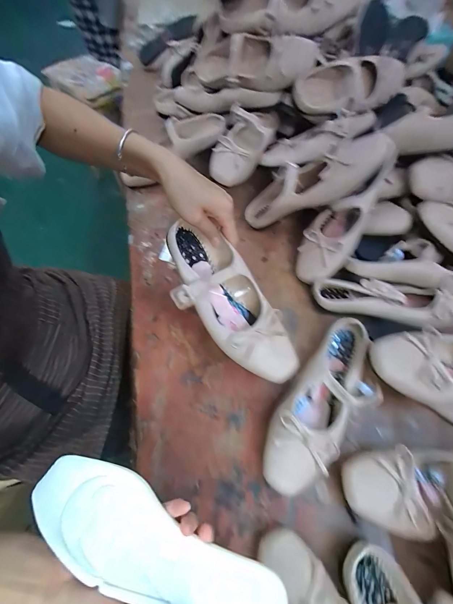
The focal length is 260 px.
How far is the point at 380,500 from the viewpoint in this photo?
28.7 centimetres

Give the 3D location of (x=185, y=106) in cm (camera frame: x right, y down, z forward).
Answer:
(-9.2, -43.4, 58.2)

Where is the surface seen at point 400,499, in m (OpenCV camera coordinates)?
(0.187, 0.212, 0.281)

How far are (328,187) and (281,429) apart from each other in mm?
335

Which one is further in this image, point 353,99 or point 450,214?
point 353,99

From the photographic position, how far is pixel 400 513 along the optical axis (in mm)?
280

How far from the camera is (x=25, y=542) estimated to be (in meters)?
0.237

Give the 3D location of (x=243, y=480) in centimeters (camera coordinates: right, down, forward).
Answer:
(2.1, 22.1, 32.5)

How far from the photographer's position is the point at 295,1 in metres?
0.461

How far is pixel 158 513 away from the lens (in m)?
0.241

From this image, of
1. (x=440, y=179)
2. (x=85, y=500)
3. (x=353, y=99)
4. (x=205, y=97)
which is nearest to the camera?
(x=85, y=500)

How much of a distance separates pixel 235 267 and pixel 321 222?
225 millimetres

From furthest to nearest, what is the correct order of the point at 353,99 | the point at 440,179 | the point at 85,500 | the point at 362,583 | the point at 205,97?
the point at 205,97 → the point at 353,99 → the point at 440,179 → the point at 362,583 → the point at 85,500

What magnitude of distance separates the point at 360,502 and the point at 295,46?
28.34 inches

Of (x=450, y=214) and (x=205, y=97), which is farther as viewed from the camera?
(x=205, y=97)

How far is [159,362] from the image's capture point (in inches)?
15.25

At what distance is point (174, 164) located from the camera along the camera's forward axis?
0.304 m

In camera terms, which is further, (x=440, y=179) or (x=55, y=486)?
(x=440, y=179)

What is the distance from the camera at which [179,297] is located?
29.8 cm

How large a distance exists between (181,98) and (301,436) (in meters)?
0.703

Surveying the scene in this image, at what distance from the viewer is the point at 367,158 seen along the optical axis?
0.365 m

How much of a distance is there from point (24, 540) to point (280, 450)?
10.15 inches

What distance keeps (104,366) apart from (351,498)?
399 mm
